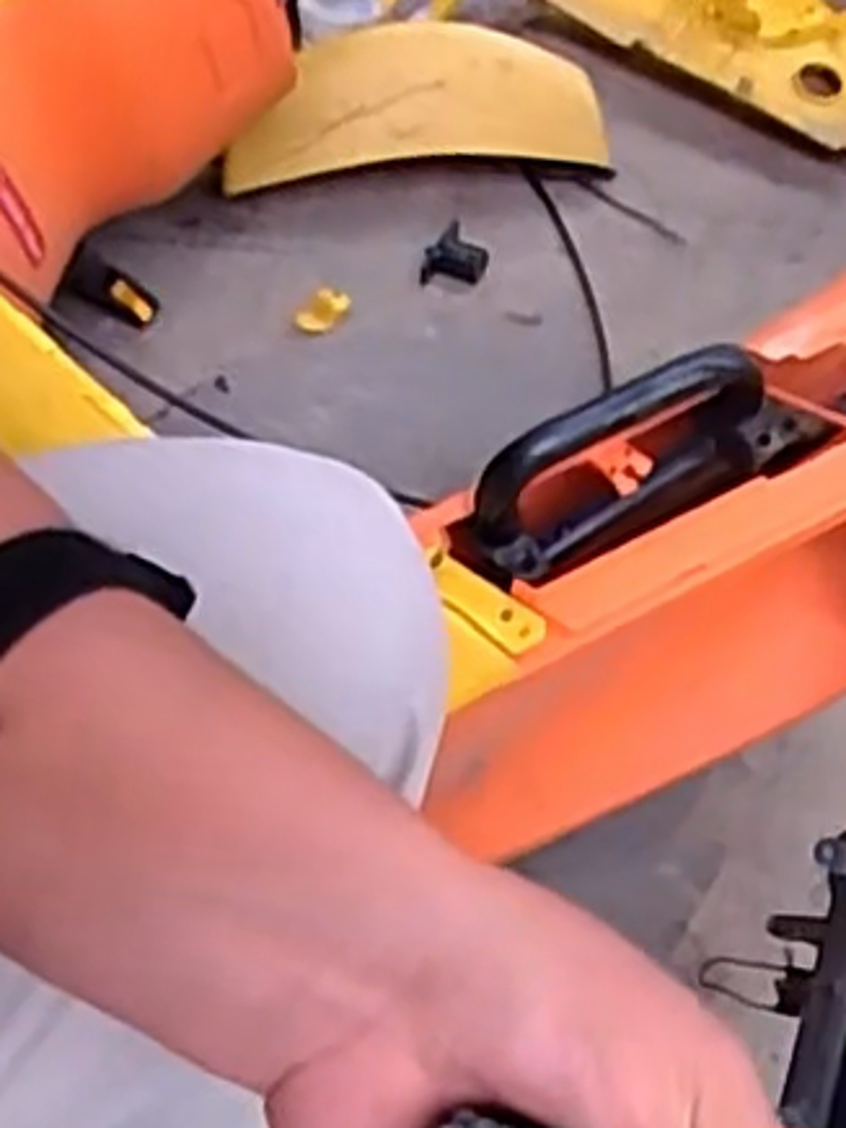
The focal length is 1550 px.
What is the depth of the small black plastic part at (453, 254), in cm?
118.4
